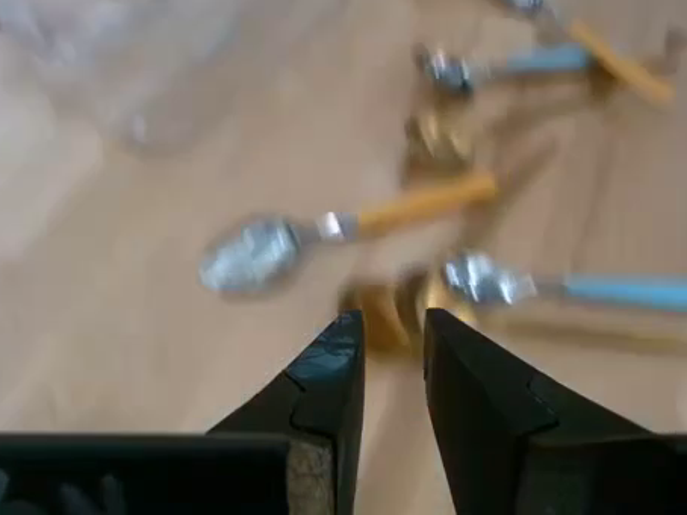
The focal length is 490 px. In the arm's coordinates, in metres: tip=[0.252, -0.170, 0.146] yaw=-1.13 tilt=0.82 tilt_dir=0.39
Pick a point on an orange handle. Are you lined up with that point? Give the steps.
Orange handle: at (421, 205)
Where the gripper would land, going straight down: (344, 425)
Error right in the image ~ 0.047 m
Error up in the image ~ 0.128 m
Image right, in the arm's axes = (cos(yaw), sin(yaw)) = (cos(-1.13), sin(-1.13)) = (0.427, -0.904)
Image up, in the arm's axes = (-sin(yaw), cos(yaw)) = (0.904, 0.427)
Move = error right * image right + error up * image up = 0.047 * (0.427, -0.904) + 0.128 * (0.904, 0.427) = (0.136, 0.012) m
New position = tip + move = (0.252, -0.170) + (0.136, 0.012) = (0.388, -0.158) m
Length of the move = sqrt(0.136**2 + 0.012**2) = 0.137 m
Lined up (within 0.02 m)? 0.137 >= 0.02, so no
